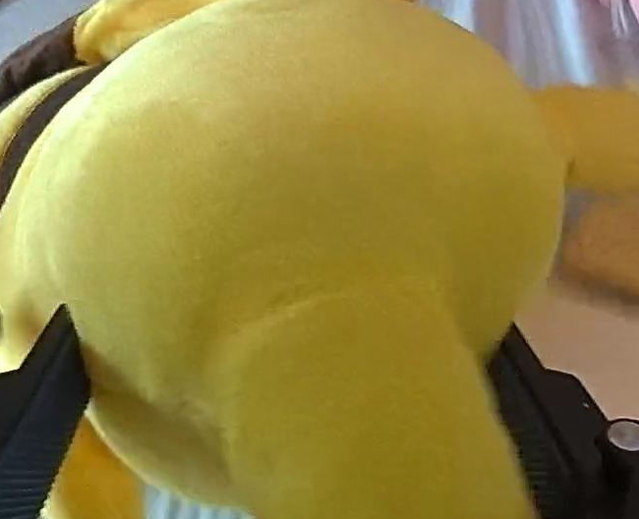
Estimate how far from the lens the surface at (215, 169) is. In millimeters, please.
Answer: The z-distance from the camera to the surface at (215, 169) is 93 mm.
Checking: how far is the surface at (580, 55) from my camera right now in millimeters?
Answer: The z-distance from the camera to the surface at (580, 55) is 331 mm.
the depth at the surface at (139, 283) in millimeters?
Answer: The image puts the surface at (139, 283) at a depth of 97 mm.
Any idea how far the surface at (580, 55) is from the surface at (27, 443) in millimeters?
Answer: Measured in 3D, the distance from the surface at (580, 55) to the surface at (27, 443) is 355 mm.
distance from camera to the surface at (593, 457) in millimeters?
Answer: The camera sees the surface at (593, 457) at a depth of 79 mm.
